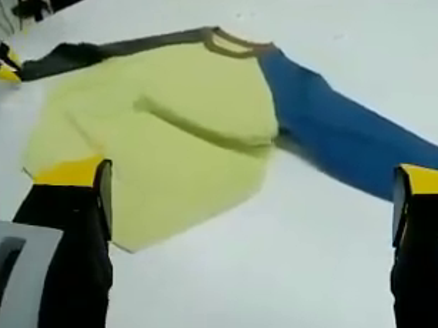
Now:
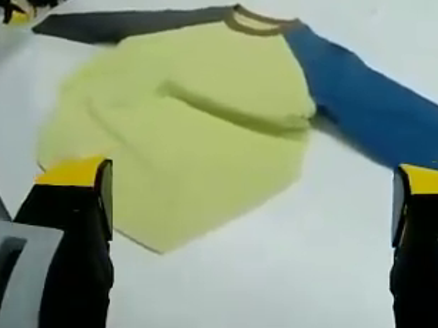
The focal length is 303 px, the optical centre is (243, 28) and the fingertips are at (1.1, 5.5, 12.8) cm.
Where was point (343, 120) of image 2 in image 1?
[305, 140]
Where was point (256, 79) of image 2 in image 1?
[227, 99]
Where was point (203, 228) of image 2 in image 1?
[168, 232]
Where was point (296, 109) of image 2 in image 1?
[261, 129]
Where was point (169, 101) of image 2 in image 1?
[146, 117]
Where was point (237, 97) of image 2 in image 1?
[208, 115]
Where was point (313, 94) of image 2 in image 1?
[278, 116]
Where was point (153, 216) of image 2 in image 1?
[127, 219]
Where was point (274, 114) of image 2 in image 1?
[240, 133]
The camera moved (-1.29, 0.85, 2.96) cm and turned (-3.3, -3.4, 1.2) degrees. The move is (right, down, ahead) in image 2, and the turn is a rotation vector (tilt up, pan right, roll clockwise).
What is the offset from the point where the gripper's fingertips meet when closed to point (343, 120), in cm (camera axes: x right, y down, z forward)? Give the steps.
In image 1: (305, 140)
Lens distortion: too large to triangulate
Depth by eye ≈ 30.6 cm
Right of the camera ≈ 10.8 cm
Down from the camera ≈ 10.0 cm
From the fingertips = (right, down, depth) - fingertips = (10.8, 10.0, 30.6) - (1.1, 5.5, 12.8) = (9.7, 4.5, 17.8) cm
Would closing now pinch that exact spot? no
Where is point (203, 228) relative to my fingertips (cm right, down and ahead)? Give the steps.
In image 1: (168, 232)
Lens distortion: too large to triangulate
Depth by eye ≈ 22.0 cm
Right of the camera ≈ -3.5 cm
Down from the camera ≈ 17.4 cm
From the fingertips = (right, down, depth) - fingertips = (-3.5, 17.4, 22.0) - (1.1, 5.5, 12.8) = (-4.6, 11.9, 9.2) cm
Would closing now pinch that exact spot? no
